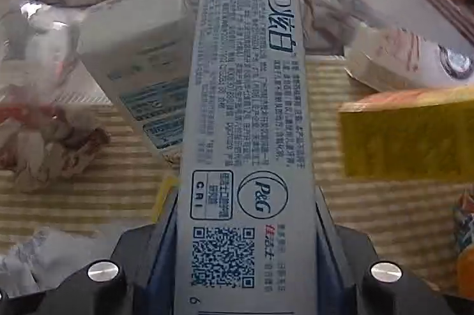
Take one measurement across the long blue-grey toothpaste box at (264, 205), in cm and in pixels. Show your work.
Real size ~ 3.9 cm
Edges: (175, 204), (322, 207)
Apparent size = sqrt((322 - 175)**2 + (207 - 204)**2) = 147 px
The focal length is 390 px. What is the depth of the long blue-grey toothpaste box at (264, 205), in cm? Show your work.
Depth = focal length * real size / apparent size = 390 * 3.9 / 147 = 10.3 cm
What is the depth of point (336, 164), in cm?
26.8
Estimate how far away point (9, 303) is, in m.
0.065
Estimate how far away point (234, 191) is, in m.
0.102
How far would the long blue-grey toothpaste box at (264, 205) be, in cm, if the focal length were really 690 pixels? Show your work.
Depth = focal length * real size / apparent size = 690 * 3.9 / 147 = 18.3 cm
